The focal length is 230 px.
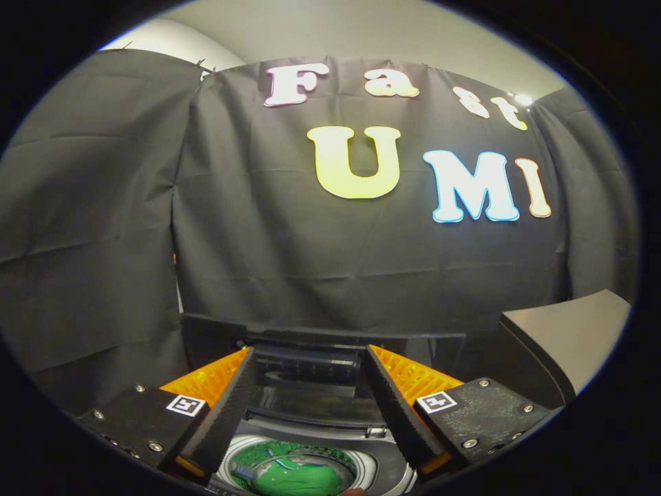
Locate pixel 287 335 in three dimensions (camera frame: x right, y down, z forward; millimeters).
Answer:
(-45, 108, 223)

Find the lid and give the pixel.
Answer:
(312, 372)

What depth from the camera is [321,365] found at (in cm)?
20.0

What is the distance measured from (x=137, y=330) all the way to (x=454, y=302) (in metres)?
1.011

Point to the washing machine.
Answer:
(380,475)

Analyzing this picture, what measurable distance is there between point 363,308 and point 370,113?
81.9 cm

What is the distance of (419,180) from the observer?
71.6 cm

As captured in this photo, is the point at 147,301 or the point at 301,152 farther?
the point at 301,152

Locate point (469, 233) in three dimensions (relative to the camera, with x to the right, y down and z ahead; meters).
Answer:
(0.495, -0.065, 0.695)

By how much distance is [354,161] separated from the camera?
71.7 cm

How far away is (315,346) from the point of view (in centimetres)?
21.8

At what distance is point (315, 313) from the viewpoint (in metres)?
0.682

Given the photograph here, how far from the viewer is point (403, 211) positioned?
28.24 inches

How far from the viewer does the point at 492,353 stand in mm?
652

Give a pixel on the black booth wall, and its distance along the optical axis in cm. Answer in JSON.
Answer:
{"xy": [280, 262], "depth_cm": 67.6}

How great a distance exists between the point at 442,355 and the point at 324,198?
61.0 centimetres

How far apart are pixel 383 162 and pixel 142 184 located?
788 millimetres

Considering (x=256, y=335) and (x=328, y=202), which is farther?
(x=328, y=202)

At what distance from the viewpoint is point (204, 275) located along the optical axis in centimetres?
61.5

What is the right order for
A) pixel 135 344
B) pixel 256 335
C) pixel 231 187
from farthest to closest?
pixel 231 187
pixel 135 344
pixel 256 335

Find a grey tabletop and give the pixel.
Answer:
(576,331)
